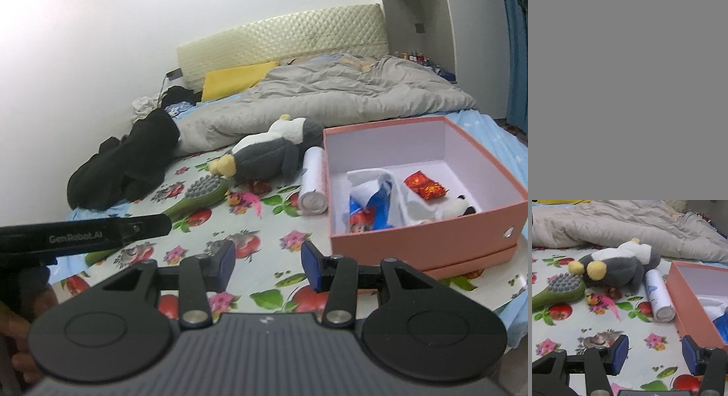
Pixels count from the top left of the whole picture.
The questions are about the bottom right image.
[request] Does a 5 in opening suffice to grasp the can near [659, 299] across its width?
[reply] Yes
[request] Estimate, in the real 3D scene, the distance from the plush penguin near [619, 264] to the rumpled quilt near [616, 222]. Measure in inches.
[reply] 16.1 in
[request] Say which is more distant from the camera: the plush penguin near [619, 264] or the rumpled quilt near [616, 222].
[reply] The rumpled quilt
